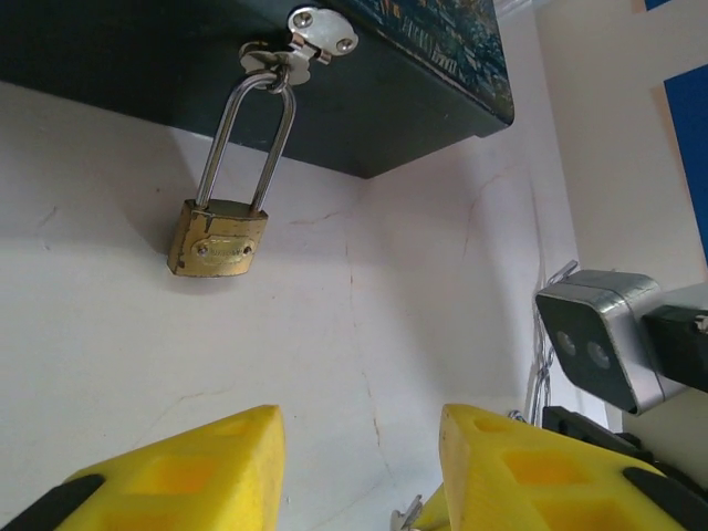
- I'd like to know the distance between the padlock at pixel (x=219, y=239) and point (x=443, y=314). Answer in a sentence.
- It comes to 17.8 centimetres.
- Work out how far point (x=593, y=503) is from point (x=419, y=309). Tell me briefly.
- Just about 21.0 centimetres.
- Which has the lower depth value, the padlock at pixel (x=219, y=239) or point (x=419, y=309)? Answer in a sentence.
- It's the padlock at pixel (x=219, y=239).
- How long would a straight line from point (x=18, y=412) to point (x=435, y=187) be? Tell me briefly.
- About 26.5 centimetres, straight-line.
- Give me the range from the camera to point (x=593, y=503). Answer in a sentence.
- I'd estimate 5.8 centimetres.
